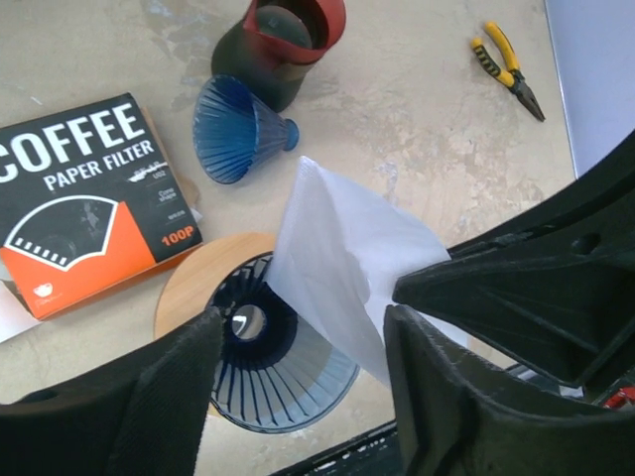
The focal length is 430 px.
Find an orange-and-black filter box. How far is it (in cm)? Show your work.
Position in the image: (64, 178)
Opposite edges: (33, 120), (111, 285)
Apparent size = sqrt((111 - 33)**2 + (285 - 120)**2) = 183 px
Physical size ~ 13.2 cm
Distance from the camera = focal length * physical size / apparent size = 430 * 13.2 / 183 = 31.0 cm
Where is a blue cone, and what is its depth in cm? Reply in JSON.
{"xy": [243, 133], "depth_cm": 42.1}
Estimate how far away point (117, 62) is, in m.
0.380
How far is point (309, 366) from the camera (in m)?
0.258
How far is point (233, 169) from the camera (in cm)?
40.3
